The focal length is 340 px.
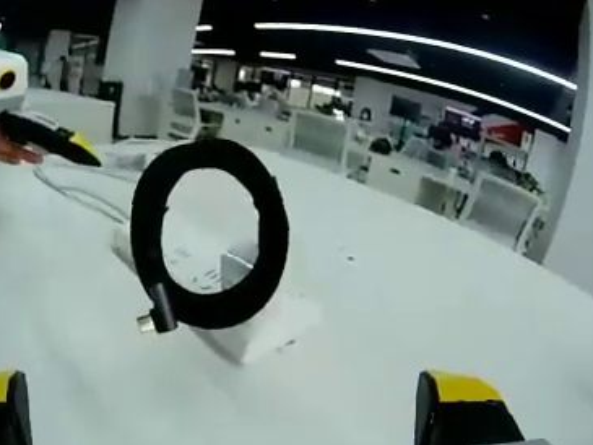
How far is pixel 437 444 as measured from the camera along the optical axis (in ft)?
0.236

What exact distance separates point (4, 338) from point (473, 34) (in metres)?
4.820

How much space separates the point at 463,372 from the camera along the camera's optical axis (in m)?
0.285

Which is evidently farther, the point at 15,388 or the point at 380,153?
the point at 380,153

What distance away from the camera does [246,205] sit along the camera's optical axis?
0.590m

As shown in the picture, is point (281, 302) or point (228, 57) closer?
point (281, 302)

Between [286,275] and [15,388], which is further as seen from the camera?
[286,275]

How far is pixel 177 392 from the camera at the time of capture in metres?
0.187

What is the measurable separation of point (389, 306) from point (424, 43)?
489.2 cm

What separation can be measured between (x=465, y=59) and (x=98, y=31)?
5733 millimetres

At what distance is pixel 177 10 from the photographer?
4154mm

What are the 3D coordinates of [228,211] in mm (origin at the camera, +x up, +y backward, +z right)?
(17, -530, -106)

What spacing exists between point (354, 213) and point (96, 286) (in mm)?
561

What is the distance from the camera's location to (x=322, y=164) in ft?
7.790

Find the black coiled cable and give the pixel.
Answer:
[208,236]

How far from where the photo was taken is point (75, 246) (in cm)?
30.6

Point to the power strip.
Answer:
[264,335]

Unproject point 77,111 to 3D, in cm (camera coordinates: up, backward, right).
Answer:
(75.8, -183.3, -140.1)

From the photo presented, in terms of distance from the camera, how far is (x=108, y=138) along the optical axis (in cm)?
210.3
